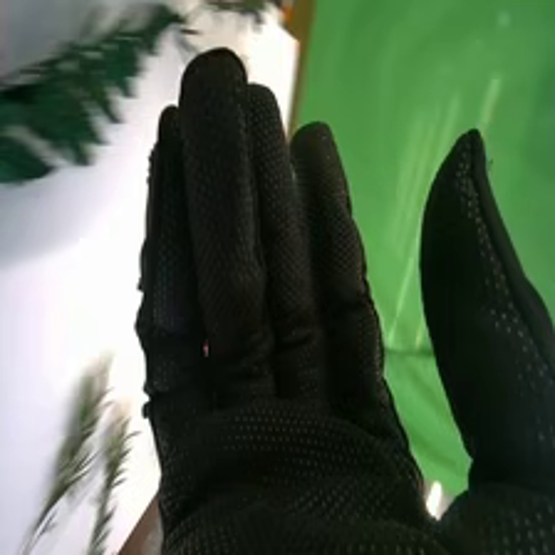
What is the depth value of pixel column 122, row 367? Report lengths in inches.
8.4 inches

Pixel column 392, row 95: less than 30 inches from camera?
Nope

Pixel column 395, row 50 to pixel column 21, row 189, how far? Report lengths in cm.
128.0 centimeters

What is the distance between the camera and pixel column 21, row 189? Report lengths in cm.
13.0 centimeters

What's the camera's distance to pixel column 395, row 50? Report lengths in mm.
1147 millimeters

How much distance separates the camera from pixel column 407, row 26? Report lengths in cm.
111.8 centimeters

